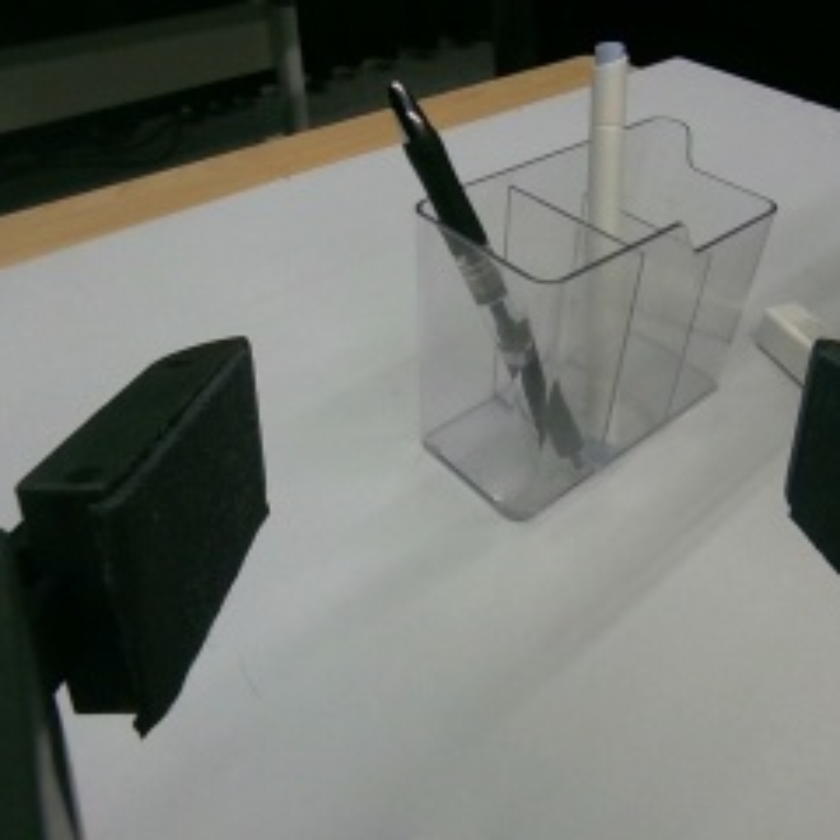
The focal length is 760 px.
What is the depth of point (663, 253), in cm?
23.6
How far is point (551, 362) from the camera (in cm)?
22.7
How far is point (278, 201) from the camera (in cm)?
44.8
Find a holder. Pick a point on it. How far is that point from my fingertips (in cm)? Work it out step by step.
Where the fingertips would meet: at (545, 463), depth ≈ 11.2 cm
Holder: at (628, 292), depth ≈ 23.4 cm
Ahead = object depth − fingertip depth = 23.4 − 11.2 = 12.2 cm
Right of the fingertips ≈ 3.7 cm
Down from the fingertips ≈ -4.6 cm
Straight-line distance = √(ahead² + right² + down²) = √(12.2² + 3.7² + (-4.6)²) = 13.6 cm
